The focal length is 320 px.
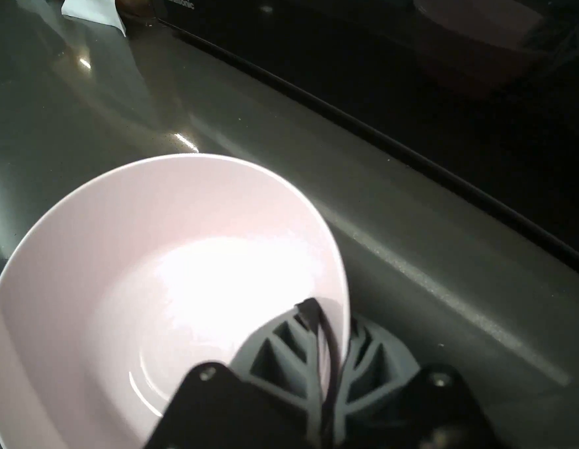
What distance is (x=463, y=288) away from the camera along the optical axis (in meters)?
0.137

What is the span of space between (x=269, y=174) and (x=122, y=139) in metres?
0.136

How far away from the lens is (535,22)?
0.281 feet

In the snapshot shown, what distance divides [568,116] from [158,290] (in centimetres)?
17.5

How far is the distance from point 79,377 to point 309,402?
0.333 ft

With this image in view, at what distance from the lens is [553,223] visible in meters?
0.127

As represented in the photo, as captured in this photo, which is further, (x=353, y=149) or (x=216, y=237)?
(x=353, y=149)

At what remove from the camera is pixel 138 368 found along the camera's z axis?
0.417 feet

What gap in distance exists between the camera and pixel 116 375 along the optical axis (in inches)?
4.88

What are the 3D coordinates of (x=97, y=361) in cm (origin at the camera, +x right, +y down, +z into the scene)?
(-7.7, 5.4, 12.3)

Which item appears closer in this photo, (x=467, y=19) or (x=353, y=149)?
(x=467, y=19)

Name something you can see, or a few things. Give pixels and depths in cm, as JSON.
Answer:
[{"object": "glossy black door", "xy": [453, 39], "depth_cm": 11.1}, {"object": "pale pink bowl", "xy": [155, 290], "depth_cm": 13.7}]

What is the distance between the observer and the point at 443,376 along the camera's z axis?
6.7cm

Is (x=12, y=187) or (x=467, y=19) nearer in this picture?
(x=467, y=19)

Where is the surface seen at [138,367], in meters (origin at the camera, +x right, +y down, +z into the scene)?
(-0.062, 0.058, 0.127)

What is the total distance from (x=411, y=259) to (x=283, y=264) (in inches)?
2.45

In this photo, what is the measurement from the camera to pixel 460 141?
138 mm

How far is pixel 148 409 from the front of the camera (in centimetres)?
12.2
